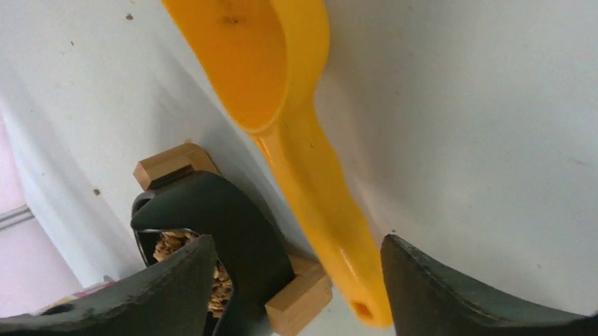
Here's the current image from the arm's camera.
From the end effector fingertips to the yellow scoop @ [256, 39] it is nine centimetres.
